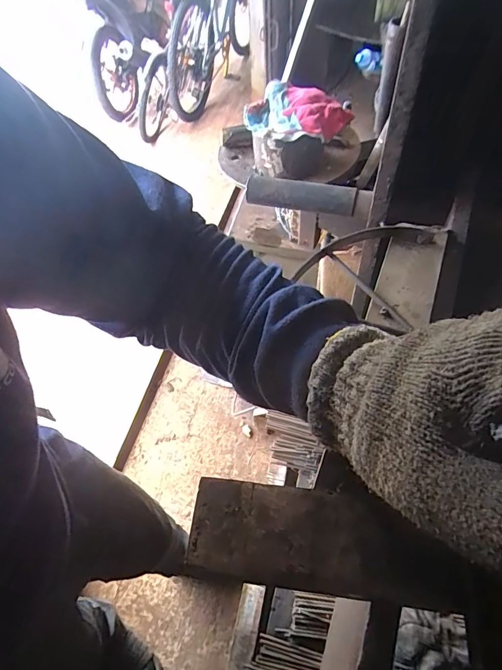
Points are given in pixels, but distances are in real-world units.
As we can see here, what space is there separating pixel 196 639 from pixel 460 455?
114.8 cm

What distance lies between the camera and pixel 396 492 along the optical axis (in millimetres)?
151

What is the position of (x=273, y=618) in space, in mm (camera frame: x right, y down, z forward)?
(40, 496, 678)

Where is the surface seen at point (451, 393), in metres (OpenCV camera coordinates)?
(0.070, 0.021, 0.141)

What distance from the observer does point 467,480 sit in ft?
0.428

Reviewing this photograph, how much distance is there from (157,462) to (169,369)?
34.9cm

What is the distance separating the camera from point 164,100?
2.540 metres

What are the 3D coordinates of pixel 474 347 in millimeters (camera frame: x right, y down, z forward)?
(78, 5, 142)

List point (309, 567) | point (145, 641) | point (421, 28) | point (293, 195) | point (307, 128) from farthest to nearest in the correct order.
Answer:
point (145, 641) → point (307, 128) → point (293, 195) → point (421, 28) → point (309, 567)

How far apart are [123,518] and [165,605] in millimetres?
630

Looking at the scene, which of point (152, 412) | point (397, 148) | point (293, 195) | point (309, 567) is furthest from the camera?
point (152, 412)

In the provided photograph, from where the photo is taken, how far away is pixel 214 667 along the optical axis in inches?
37.30

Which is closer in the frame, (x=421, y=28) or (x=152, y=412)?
(x=421, y=28)

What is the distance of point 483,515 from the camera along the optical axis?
0.405 ft

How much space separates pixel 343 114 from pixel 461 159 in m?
0.188

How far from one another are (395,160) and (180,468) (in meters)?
1.107

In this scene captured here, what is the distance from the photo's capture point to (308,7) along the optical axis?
213.0cm

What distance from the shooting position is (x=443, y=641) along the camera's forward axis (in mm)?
627

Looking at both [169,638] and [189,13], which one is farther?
[189,13]

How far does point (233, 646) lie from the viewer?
0.934 metres

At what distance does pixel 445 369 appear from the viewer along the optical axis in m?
0.145

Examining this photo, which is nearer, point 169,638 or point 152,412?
point 169,638

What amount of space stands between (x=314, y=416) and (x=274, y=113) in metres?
0.585
